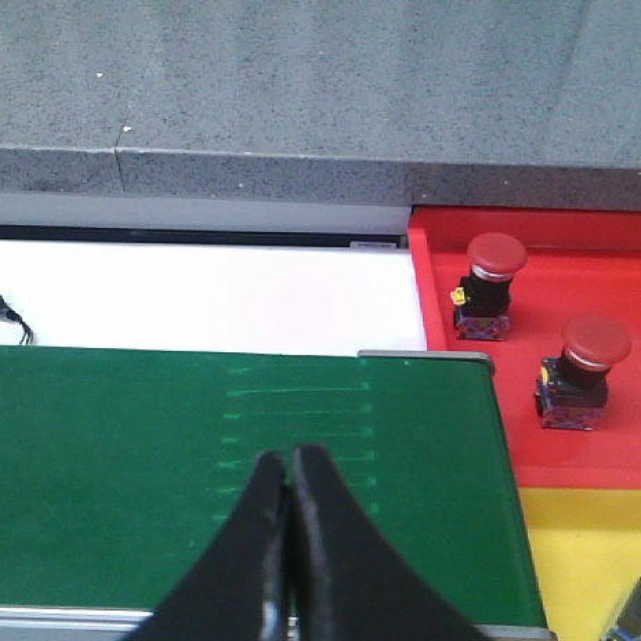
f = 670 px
For the red-capped button at pixel [597, 341], the width is 3.6 cm.
Judging by eye, the red-capped button at pixel [597, 341] is 39.3 cm from the camera.
